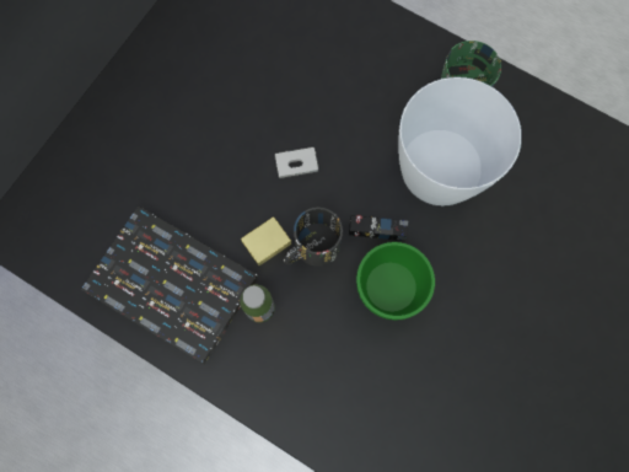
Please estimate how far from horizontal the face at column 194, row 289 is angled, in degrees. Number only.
0
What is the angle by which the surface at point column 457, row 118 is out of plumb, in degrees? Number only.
11
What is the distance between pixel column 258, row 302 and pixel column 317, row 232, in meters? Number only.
0.19
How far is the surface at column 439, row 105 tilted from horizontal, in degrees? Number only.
81
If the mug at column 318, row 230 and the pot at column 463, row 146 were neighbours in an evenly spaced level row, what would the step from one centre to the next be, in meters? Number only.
0.25
